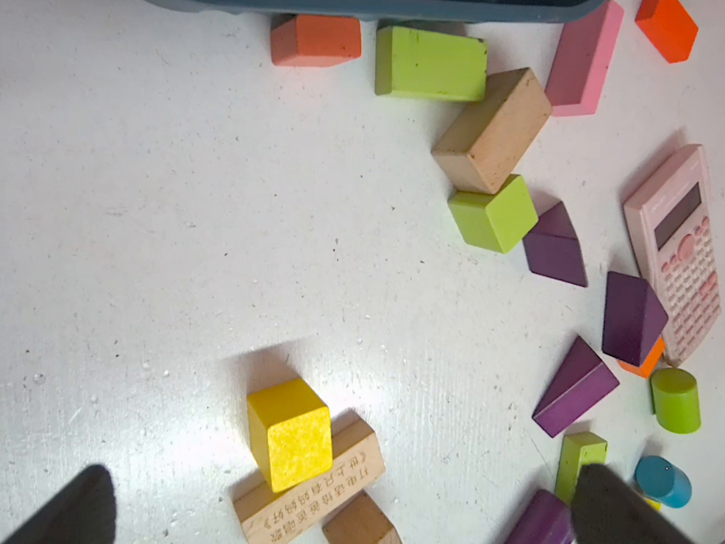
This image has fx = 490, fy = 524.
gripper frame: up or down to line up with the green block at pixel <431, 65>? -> up
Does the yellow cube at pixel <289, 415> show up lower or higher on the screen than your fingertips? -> higher
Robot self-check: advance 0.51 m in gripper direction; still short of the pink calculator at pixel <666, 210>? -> no
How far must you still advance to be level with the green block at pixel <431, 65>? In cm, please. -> 18.3 cm
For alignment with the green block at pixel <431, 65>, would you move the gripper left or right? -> right
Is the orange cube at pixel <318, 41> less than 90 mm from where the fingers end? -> no
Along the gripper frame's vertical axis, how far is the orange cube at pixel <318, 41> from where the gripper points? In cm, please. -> up 5.7 cm
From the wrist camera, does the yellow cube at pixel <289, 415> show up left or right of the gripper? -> left
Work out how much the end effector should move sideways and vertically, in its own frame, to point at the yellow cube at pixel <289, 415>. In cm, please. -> left 2.3 cm; down 7.9 cm
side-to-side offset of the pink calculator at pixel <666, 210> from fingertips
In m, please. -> right 0.227 m
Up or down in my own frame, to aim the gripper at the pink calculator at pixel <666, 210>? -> down
